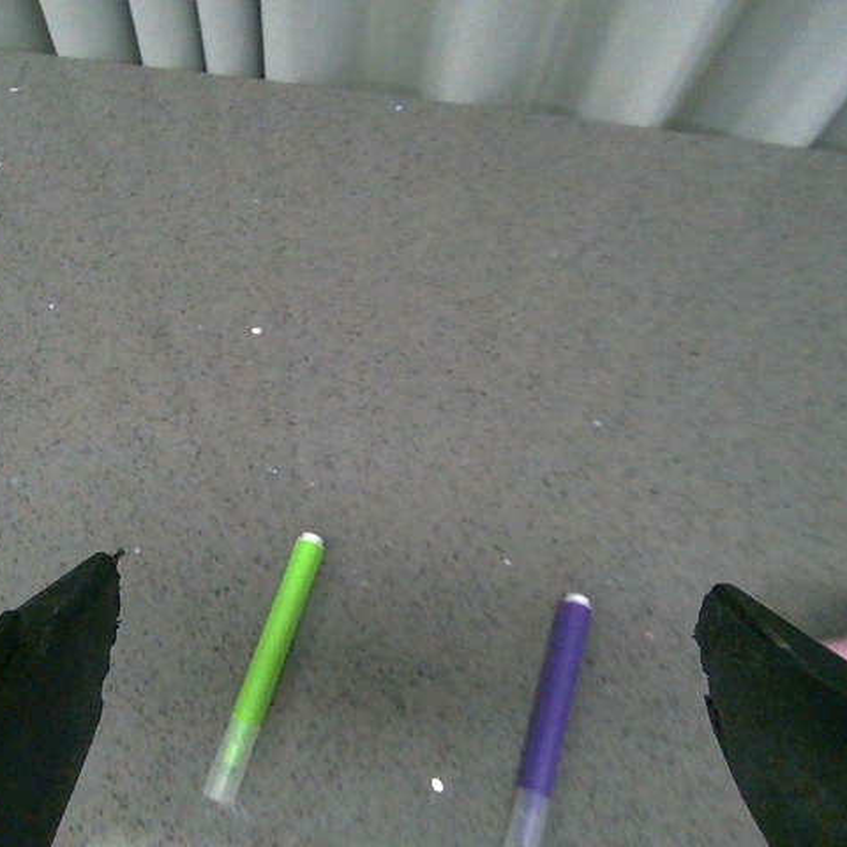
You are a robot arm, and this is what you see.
The purple pen sits 282 millimeters from the gripper's fingertips.
For the TCP to aim directly at the green marker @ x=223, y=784, the required in-plane correction is 63 millimeters to the left and 230 millimeters down.
The fingertips would draw even with the green marker after a forward move of 121 millimeters.
